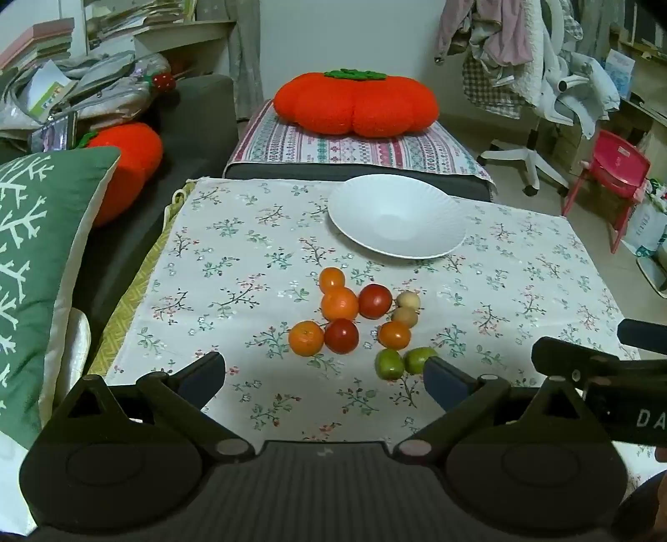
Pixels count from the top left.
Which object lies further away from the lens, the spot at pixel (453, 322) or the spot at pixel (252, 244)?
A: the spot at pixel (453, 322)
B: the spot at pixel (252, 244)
B: the spot at pixel (252, 244)
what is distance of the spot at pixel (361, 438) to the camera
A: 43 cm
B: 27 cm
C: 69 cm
B: 27 cm
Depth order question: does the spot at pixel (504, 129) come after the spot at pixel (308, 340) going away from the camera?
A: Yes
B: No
A: Yes
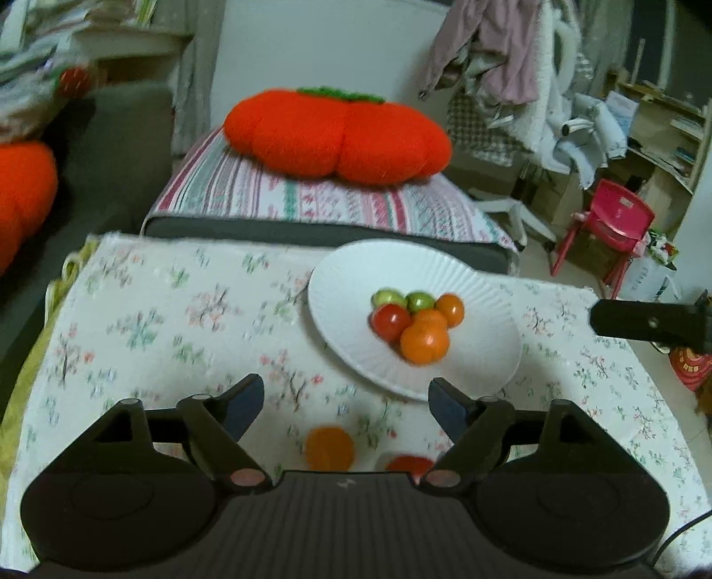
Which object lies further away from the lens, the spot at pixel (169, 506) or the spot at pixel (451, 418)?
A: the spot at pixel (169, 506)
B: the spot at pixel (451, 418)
B: the spot at pixel (451, 418)
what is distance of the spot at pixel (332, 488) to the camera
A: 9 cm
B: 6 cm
B: 6 cm
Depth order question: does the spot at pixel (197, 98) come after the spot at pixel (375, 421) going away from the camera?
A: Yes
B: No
A: Yes
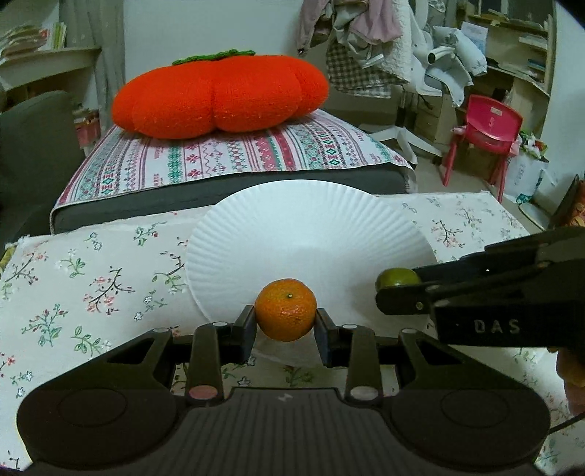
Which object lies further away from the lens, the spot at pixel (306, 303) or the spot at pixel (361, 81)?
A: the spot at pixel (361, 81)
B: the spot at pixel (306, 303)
A: the spot at pixel (361, 81)
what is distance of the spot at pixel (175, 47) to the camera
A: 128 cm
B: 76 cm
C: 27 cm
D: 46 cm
A: 128 cm
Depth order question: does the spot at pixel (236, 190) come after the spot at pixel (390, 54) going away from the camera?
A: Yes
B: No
B: No
